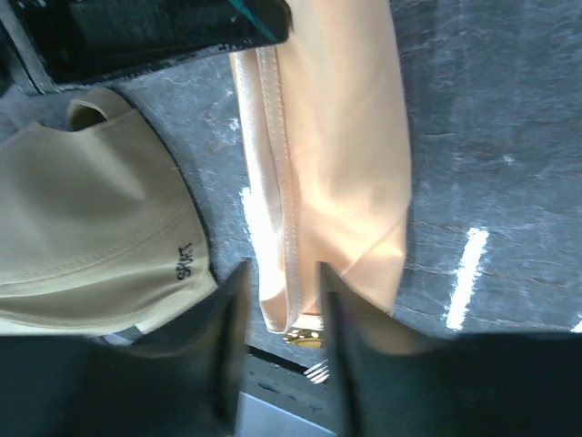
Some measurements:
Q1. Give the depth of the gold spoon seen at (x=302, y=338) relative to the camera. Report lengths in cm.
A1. 27.1

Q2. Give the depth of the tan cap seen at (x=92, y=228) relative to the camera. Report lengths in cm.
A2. 20.1

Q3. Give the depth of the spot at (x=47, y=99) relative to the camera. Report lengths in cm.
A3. 24.2

